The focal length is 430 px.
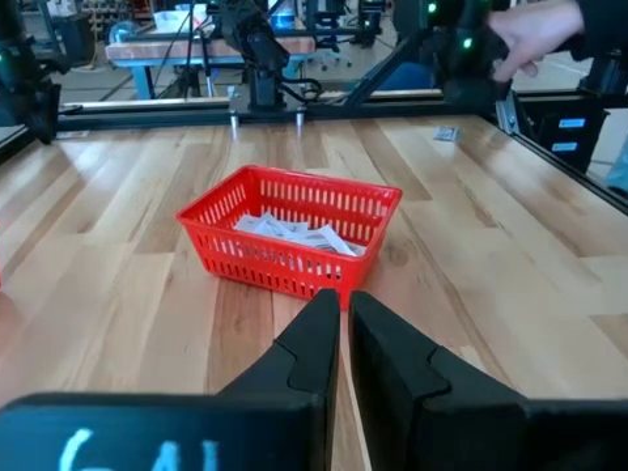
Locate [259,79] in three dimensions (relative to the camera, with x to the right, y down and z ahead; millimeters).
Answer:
(-87, -250, 677)

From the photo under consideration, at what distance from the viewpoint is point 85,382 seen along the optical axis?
0.258m

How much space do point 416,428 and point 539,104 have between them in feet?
2.725

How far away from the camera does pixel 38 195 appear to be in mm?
492

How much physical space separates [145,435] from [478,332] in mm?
287

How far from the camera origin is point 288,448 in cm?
3.5

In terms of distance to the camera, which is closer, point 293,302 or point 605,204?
point 293,302

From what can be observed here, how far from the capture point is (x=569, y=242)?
38.6cm

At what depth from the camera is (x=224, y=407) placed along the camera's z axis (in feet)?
0.110

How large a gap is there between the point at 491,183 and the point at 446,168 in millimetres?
62

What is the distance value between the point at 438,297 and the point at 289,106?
0.491 m

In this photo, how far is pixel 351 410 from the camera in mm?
236

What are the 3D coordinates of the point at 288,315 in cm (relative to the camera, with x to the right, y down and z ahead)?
(-1.9, 5.8, 30.6)

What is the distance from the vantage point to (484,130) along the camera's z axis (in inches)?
26.20

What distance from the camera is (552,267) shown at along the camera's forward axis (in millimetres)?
354

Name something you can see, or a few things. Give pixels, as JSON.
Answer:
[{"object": "red basket", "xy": [291, 233]}]

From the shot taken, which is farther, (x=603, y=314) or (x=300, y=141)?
(x=300, y=141)

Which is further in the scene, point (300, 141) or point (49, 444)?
point (300, 141)
